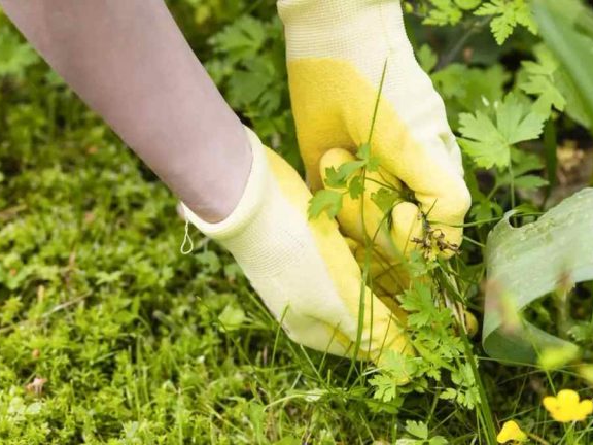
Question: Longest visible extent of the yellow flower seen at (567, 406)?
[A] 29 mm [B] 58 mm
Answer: [A] 29 mm

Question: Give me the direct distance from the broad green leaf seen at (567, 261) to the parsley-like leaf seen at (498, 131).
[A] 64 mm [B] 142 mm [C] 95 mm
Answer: [B] 142 mm

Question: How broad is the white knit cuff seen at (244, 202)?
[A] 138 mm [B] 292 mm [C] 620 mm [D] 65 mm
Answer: [D] 65 mm

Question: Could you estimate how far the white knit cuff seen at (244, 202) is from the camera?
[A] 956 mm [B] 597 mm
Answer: [A] 956 mm

